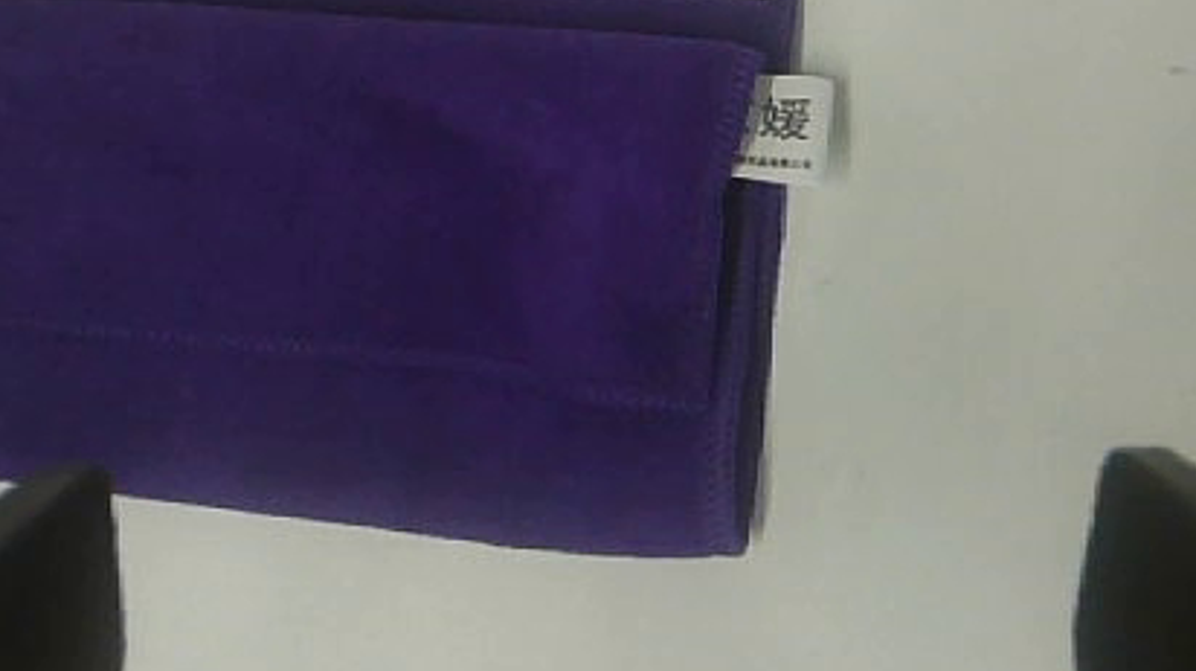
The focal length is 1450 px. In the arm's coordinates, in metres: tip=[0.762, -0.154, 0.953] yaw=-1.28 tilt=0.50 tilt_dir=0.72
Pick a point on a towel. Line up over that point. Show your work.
Towel: pixel (245, 239)
Where the gripper would land: (770, 415)
Gap right in the picture ~ -0.116 m
Gap up in the picture ~ 0.038 m
Picture right, in the arm's axes = (cos(yaw), sin(yaw)) = (cos(-1.28), sin(-1.28)) = (0.287, -0.958)
Picture up, in the arm's axes = (-sin(yaw), cos(yaw)) = (0.958, 0.287)
Move = gap right * picture right + gap up * picture up = -0.116 * (0.287, -0.958) + 0.038 * (0.958, 0.287) = (0.003, 0.122) m
Goal = tip + move = (0.762, -0.154) + (0.003, 0.122) = (0.765, -0.032) m
Length of the move = sqrt(0.003**2 + 0.122**2) = 0.122 m
Lined up already (within 0.02 m)? 0.122 >= 0.02, so no
